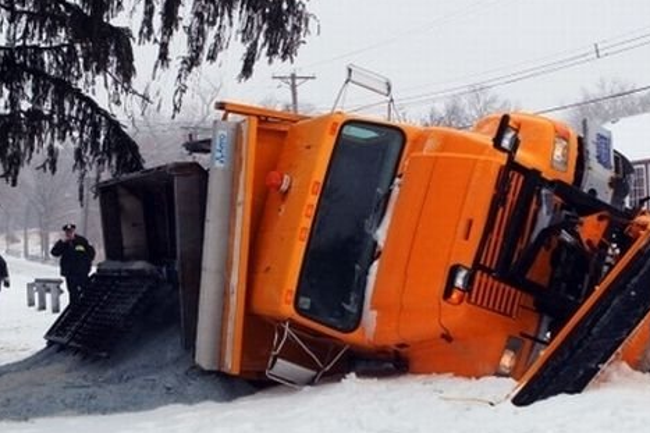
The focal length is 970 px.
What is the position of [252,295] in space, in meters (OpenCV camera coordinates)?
(-0.50, 0.55, 6.69)

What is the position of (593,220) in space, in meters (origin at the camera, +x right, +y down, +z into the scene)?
(1.85, 0.03, 6.59)

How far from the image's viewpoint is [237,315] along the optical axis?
6605mm

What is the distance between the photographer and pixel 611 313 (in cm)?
521

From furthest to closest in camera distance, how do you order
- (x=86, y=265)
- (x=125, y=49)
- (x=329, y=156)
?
(x=86, y=265), (x=125, y=49), (x=329, y=156)

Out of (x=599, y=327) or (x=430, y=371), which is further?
(x=430, y=371)

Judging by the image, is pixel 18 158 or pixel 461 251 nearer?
pixel 461 251

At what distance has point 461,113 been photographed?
177 feet

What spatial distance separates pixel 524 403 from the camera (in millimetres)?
5127

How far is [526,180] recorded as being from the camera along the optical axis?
6.23m

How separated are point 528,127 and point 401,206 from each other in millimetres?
1267

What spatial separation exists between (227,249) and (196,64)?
395 centimetres

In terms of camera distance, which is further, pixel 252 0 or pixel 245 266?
pixel 252 0

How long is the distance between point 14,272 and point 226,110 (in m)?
47.3

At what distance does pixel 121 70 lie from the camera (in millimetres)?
9443

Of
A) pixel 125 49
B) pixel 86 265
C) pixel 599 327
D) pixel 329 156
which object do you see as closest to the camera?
pixel 599 327

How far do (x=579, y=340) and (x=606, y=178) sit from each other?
8.17ft

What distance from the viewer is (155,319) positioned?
820 centimetres

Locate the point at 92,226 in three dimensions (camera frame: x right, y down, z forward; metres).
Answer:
(-16.33, 0.68, 68.87)

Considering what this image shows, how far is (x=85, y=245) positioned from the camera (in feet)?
46.2

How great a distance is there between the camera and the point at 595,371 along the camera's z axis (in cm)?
521

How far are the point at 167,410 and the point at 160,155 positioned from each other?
48896 millimetres

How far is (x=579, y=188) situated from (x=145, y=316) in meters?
3.78
